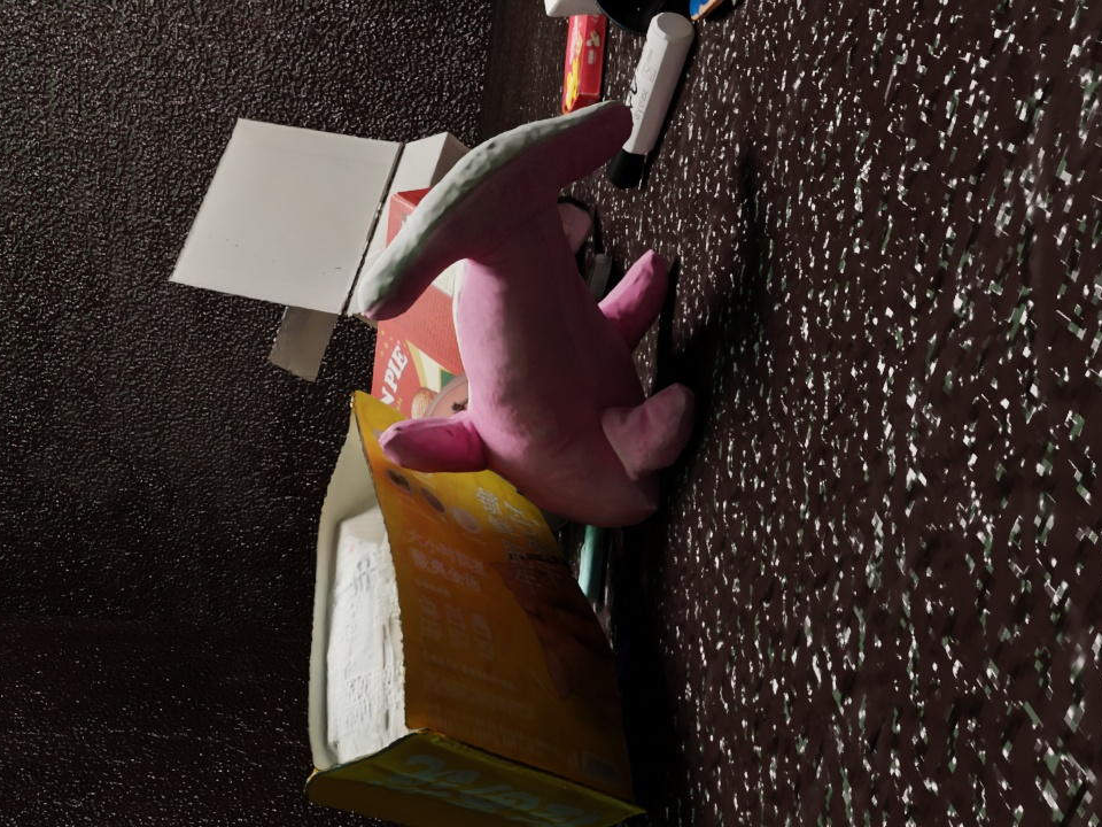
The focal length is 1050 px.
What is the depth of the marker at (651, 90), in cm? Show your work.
Edges: (677, 13), (619, 187)
Physical size across the line of sight ~ 11.0 cm
Size in pixels = sqrt((677 - 619)**2 + (187 - 13)**2) = 183 px
Depth = focal length * physical size / size in pixels = 1050 * 11.0 / 183 = 63.1 cm
